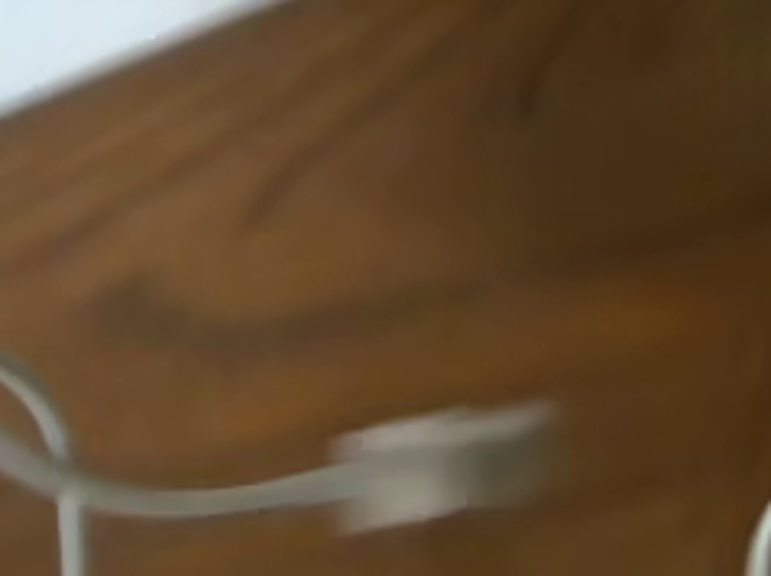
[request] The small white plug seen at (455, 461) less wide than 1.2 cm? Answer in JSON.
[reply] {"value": false}
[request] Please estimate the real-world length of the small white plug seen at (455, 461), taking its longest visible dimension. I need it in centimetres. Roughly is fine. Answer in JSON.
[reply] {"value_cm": 4}
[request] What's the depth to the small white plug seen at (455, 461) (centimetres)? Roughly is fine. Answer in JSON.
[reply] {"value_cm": 24}
